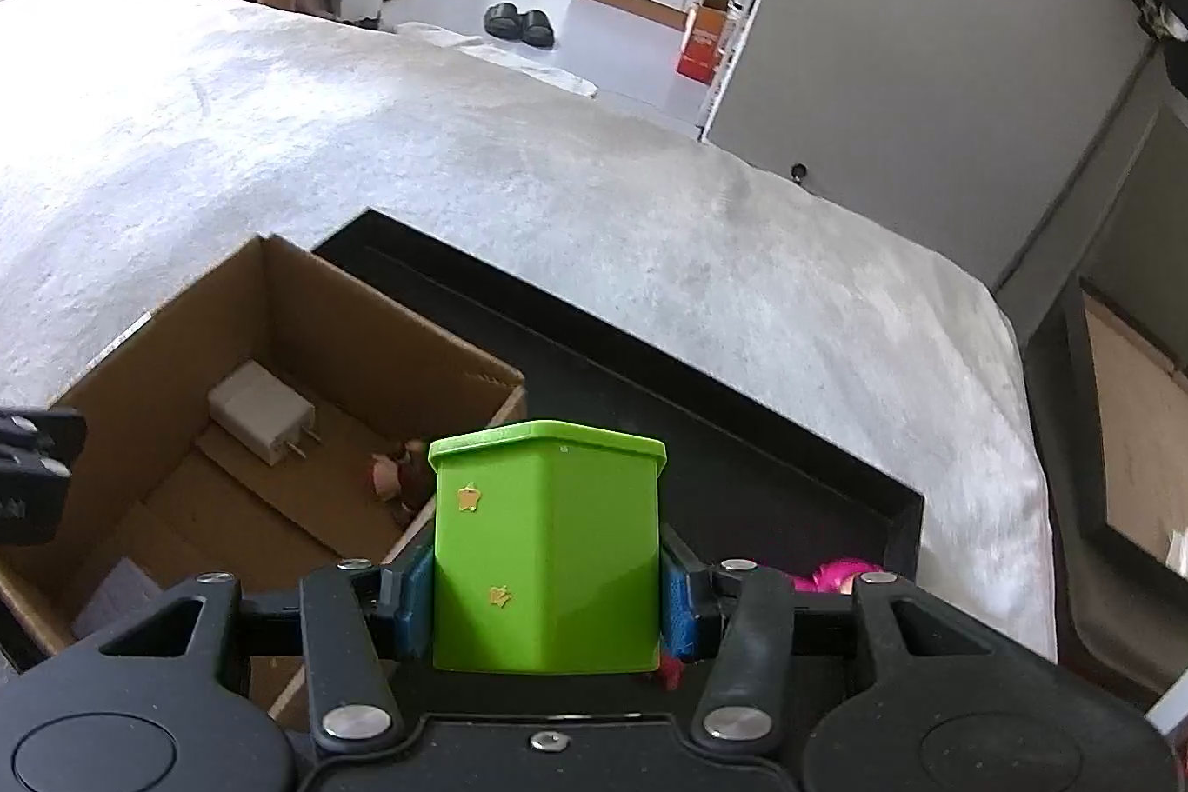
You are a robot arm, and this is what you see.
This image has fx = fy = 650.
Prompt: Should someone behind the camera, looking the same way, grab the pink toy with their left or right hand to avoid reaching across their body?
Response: Right

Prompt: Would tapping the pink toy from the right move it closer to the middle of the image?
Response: Yes

